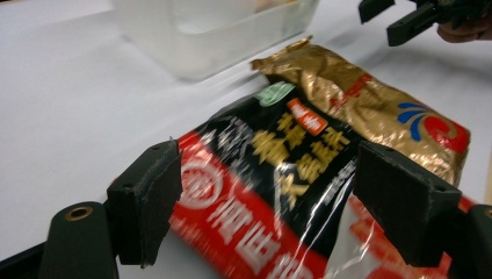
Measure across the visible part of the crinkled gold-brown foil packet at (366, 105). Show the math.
Real size: about 17.6 cm
Edges: (277, 54), (463, 160)
Size in pixels = sqrt((463 - 277)^2 + (160 - 54)^2) = 214 px
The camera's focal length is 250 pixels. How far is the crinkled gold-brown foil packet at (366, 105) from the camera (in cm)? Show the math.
Distance = focal length * real size / size in pixels = 250 * 17.6 / 214 = 20.6 cm
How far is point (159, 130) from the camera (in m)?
0.196
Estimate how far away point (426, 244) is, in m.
0.063
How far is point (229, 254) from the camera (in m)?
0.120
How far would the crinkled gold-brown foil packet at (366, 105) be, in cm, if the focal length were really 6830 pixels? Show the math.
Distance = focal length * real size / size in pixels = 6830 * 17.6 / 214 = 561.7 cm
